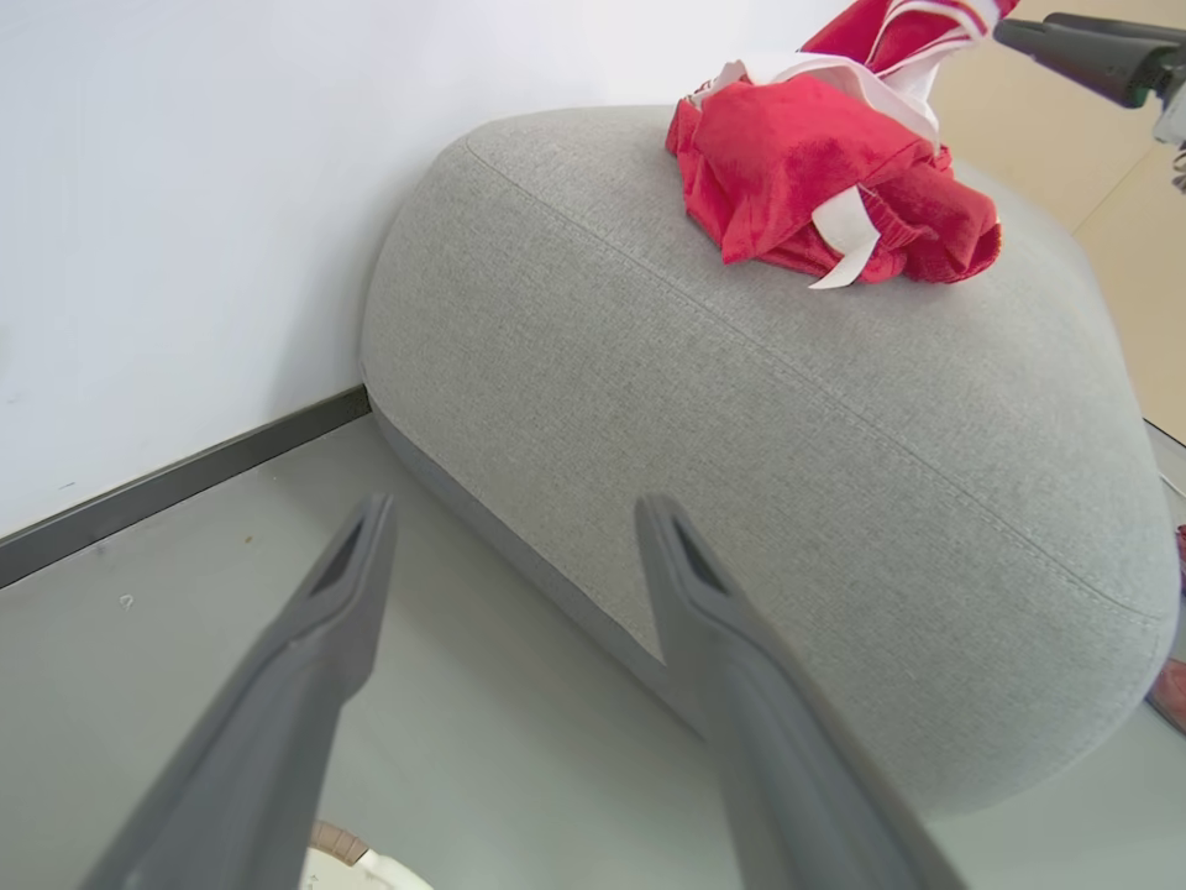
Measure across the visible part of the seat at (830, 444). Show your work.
True span ~ 51.9 cm
Edges: (375, 264), (1177, 581)
Apparent span = sqrt((1177 - 375)**2 + (581 - 264)**2) = 862 px
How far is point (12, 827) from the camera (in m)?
0.32
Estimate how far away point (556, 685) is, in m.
0.50
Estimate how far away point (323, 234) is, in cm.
45.0
